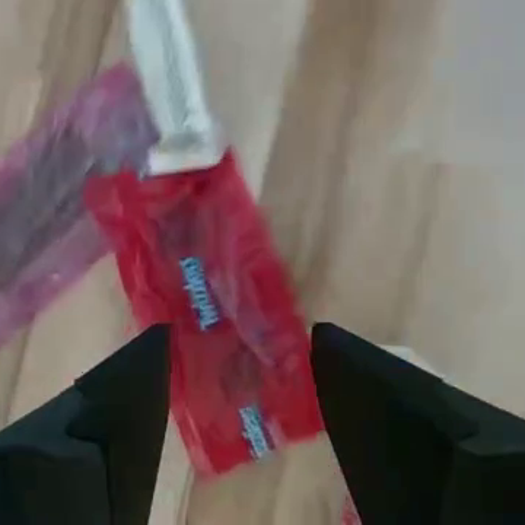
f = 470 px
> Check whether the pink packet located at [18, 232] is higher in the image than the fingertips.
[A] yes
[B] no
[A] yes
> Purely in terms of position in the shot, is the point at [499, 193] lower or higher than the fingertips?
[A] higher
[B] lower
[A] higher
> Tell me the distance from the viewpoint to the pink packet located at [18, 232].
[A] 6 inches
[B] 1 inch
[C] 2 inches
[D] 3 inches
[A] 6 inches
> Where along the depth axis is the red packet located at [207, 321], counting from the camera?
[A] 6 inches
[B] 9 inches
[A] 6 inches
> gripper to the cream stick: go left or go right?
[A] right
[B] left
[B] left
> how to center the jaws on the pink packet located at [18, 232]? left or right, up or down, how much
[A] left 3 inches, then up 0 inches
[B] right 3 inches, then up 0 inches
[A] left 3 inches, then up 0 inches
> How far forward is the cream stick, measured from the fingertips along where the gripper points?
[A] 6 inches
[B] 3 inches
[B] 3 inches
